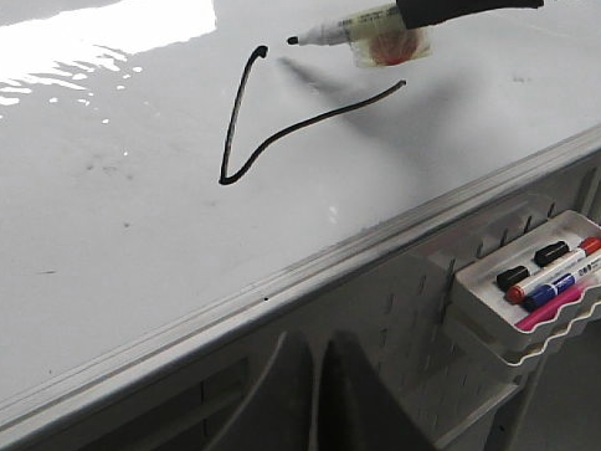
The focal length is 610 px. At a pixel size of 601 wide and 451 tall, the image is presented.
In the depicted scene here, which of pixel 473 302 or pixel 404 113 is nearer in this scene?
pixel 404 113

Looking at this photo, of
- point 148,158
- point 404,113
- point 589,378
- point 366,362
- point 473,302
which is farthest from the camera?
point 589,378

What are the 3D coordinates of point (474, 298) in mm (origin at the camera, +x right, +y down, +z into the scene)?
(158, 66, 554)

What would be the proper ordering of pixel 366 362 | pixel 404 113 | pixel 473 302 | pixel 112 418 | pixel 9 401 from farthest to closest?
pixel 473 302, pixel 404 113, pixel 112 418, pixel 9 401, pixel 366 362

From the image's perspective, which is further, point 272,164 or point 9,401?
point 272,164

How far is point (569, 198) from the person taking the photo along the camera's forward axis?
0.66 m

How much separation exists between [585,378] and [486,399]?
77.9cm

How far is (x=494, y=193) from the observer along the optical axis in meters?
0.43

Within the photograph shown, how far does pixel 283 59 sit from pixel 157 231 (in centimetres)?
13.7

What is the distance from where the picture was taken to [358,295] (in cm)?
48.0

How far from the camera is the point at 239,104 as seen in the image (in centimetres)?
35.4

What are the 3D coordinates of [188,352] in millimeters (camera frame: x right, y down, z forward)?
(-55, 62, 304)

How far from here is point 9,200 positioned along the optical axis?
11.33 inches

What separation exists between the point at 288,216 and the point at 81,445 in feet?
0.56

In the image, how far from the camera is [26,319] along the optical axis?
0.920 ft

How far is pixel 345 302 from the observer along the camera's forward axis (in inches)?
18.62

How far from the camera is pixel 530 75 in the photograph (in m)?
0.48

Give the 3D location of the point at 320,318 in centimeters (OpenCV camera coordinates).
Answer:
(1.5, 6.9, 46.0)

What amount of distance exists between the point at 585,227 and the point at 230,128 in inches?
18.55

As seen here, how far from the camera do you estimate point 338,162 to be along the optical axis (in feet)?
1.23

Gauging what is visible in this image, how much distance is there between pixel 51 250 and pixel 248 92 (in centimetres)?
14.1

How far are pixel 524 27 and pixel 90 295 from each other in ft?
1.29

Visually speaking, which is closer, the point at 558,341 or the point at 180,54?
the point at 180,54
